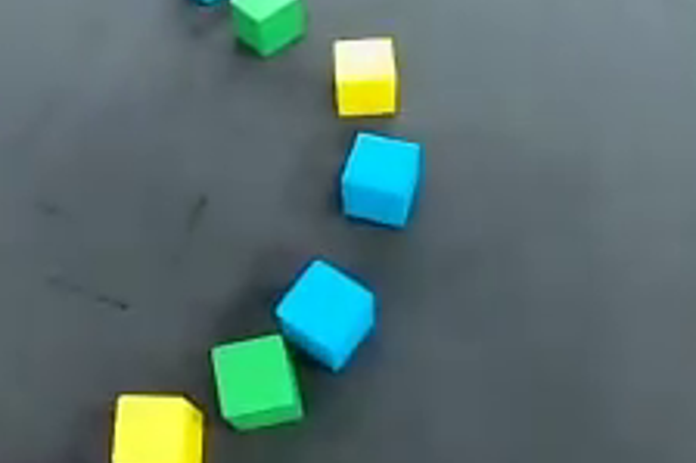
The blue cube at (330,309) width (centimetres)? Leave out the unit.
3.5

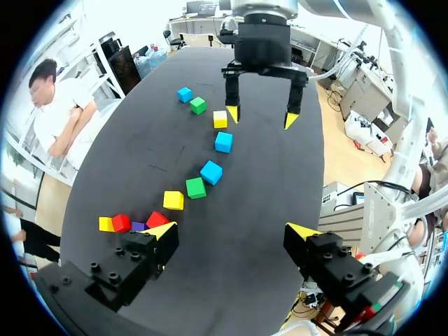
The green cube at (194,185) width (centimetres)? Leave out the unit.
3.2

